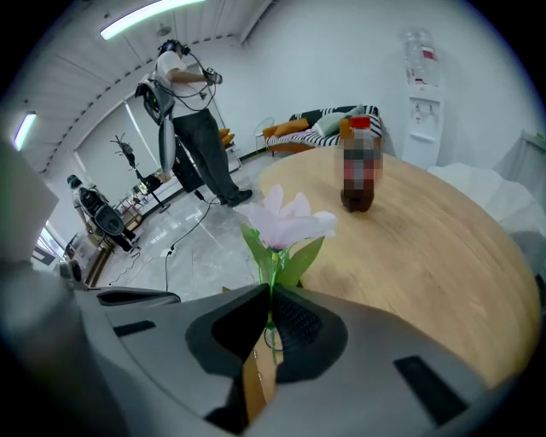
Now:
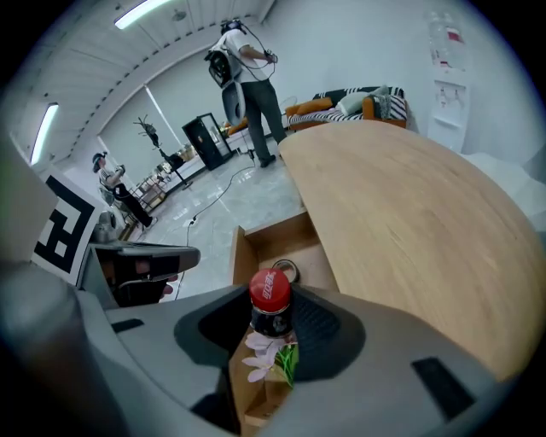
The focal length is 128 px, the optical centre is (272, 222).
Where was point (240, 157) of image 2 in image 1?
hidden
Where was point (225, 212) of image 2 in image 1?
[205, 240]
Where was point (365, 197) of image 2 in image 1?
[361, 264]
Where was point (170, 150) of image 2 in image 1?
[146, 171]
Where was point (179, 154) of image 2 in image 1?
[156, 174]
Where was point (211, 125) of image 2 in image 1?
hidden
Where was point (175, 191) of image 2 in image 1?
[152, 214]
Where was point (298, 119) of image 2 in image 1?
[275, 141]
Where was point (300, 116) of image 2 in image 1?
[278, 137]
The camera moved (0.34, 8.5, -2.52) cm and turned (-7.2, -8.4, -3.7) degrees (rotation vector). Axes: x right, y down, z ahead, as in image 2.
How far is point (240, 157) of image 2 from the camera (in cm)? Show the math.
In image 1: hidden, so can't triangulate
Depth by eye: about 226.3 cm
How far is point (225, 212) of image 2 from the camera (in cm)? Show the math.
In image 1: (205, 240)
Lens distortion: small
Without the rotation = (205, 240) rotated by (7.2, 8.4, 3.7) degrees = (227, 220)
Disparity in y = 220 - 212 = 8 px, too small to triangulate
Depth by eye: about 111.5 cm
